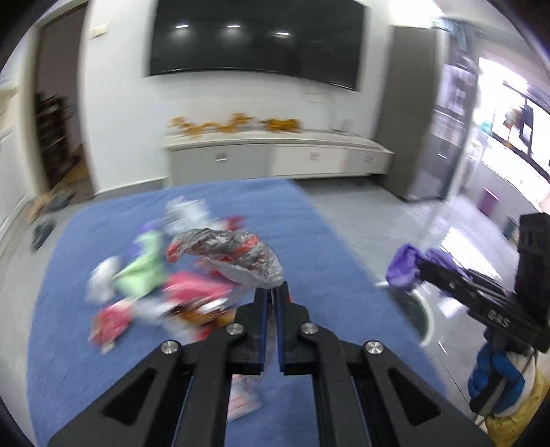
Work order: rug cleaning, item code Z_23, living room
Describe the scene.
A room has a blue rug on the floor with a pile of crumpled, colourful wrappers on it. Behind it, a low white and grey cabinet stands under a large wall-mounted TV. On the right, a second gripper holds something purple near a round white bin.
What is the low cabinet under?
A large wall-mounted TV.
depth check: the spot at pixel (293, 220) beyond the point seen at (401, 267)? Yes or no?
Yes.
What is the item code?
Z_23
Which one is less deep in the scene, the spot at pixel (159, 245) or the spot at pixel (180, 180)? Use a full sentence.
Between the spot at pixel (180, 180) and the spot at pixel (159, 245), the nearer to the camera turns out to be the spot at pixel (159, 245).
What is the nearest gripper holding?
It is holding a crumpled wrapper with silver and red on it.
